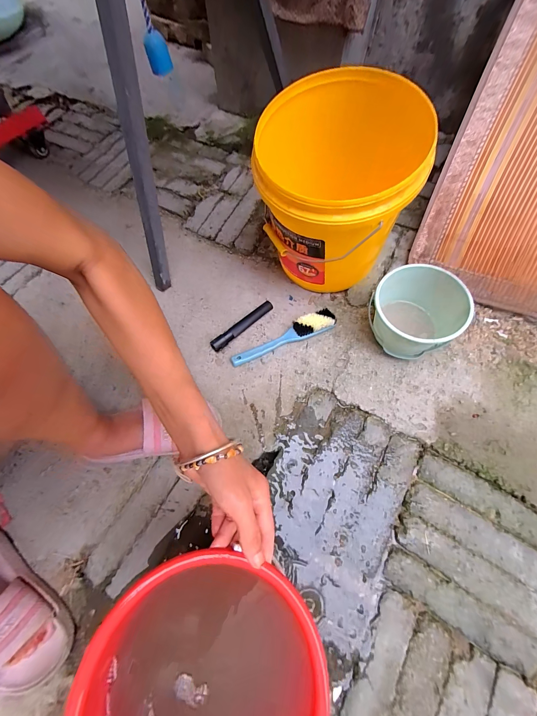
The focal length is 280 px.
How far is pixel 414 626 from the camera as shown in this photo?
0.39 m

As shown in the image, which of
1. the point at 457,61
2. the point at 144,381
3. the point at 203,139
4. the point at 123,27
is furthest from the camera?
the point at 203,139

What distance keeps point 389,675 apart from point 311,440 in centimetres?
31.2

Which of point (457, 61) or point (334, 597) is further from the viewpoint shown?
point (457, 61)

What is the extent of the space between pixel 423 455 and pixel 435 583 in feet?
0.59

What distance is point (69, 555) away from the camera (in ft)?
1.45

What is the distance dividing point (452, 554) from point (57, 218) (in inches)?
24.83

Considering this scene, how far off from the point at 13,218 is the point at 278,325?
45.3cm

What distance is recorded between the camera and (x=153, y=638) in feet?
0.85

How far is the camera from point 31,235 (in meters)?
0.20

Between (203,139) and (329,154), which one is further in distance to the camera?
(203,139)

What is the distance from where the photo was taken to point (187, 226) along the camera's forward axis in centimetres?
72.7

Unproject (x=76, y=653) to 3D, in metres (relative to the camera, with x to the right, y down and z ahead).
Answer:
(-0.269, 0.413, 0.387)

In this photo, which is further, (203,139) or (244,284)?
(203,139)

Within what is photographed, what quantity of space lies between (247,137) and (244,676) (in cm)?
108.8

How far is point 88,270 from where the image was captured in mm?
247

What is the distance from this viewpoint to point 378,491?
0.46 m

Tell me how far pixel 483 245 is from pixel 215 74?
1019mm

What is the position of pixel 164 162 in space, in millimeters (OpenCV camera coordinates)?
(-303, -569, 807)

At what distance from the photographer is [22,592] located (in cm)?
38.3

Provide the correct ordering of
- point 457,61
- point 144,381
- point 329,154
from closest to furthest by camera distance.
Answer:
point 144,381, point 329,154, point 457,61

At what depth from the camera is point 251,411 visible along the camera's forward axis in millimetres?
513

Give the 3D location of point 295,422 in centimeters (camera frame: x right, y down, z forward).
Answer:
(5.0, 11.7, 50.5)
